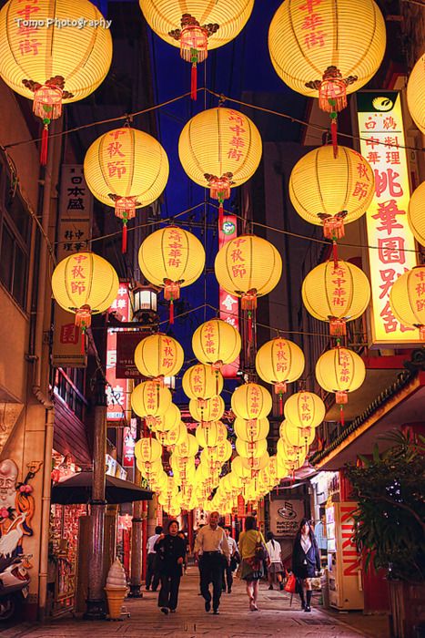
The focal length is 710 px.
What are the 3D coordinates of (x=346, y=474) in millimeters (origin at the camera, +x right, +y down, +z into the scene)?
(1684, 1953, 9000)

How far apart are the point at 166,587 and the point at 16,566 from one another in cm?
430

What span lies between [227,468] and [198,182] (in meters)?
44.1

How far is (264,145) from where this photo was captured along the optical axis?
114 feet

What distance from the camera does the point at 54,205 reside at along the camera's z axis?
1480 centimetres

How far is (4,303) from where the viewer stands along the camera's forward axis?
1178 centimetres

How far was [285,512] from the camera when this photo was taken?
3294 cm

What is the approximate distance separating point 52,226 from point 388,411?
7.56 meters

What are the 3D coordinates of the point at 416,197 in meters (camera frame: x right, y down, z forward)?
(2.31, -1.38, 8.09)

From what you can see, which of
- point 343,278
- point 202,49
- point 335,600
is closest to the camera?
point 202,49

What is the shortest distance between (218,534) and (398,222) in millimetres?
8089

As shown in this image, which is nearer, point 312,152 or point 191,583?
point 312,152

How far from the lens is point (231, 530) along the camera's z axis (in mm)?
57406

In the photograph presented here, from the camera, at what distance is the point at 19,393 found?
12.9 meters

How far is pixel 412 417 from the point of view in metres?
13.0

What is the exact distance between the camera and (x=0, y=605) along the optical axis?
1205 centimetres

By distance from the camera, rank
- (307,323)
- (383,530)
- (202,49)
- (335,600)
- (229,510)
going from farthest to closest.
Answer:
(229,510) → (307,323) → (335,600) → (383,530) → (202,49)

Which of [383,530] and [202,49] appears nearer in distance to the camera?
[202,49]

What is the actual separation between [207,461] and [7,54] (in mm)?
20630

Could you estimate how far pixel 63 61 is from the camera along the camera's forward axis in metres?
6.23

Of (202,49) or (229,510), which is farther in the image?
(229,510)

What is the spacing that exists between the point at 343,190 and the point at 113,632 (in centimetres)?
823

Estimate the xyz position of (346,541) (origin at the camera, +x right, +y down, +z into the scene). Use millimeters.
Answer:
(2851, 4742, 15234)
